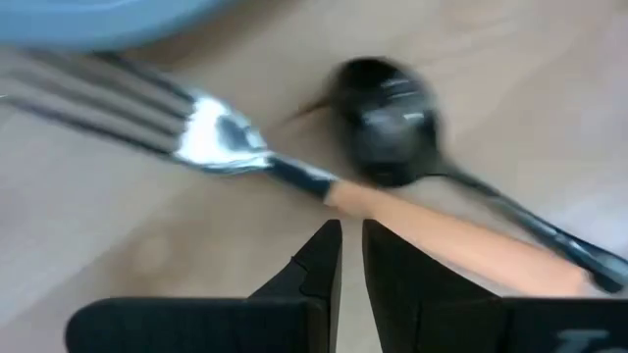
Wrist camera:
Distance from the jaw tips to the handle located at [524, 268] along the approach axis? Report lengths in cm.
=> Around 0.9 centimetres forward.
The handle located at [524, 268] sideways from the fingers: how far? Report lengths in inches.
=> Something like 2.8 inches right.
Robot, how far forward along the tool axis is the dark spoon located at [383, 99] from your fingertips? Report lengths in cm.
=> 1.0 centimetres in the pointing direction.
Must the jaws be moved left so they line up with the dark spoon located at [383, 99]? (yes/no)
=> no
